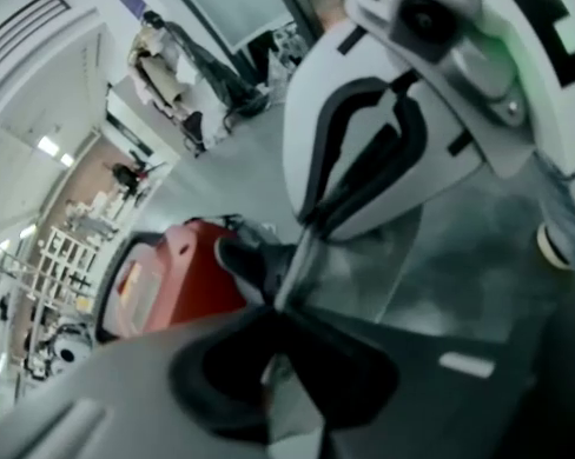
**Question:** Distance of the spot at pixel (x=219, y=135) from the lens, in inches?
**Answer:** roughly 65.9 in

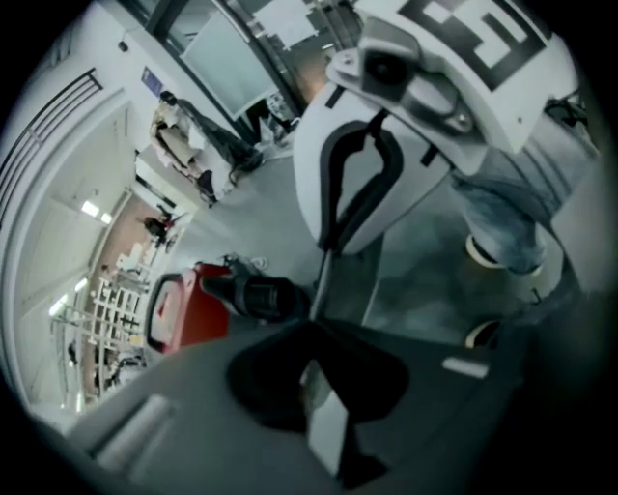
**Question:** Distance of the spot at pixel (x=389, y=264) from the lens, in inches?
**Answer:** roughly 18.8 in

